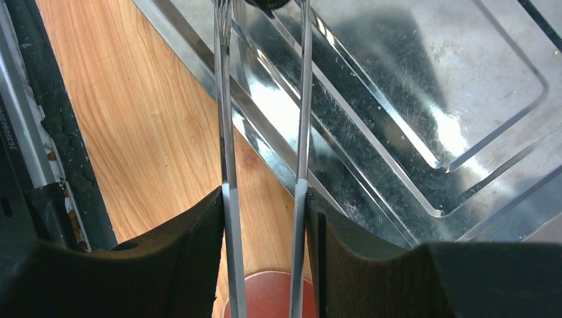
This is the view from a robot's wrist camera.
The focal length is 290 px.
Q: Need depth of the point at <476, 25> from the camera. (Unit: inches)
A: about 7.2 inches
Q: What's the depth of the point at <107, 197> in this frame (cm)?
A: about 21.0 centimeters
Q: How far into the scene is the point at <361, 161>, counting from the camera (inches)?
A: about 7.6 inches
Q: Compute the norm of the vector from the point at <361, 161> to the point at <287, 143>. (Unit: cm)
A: about 5.2 centimeters
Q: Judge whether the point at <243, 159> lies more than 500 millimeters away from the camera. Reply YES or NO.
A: NO
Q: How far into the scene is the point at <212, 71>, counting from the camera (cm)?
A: about 19.3 centimeters
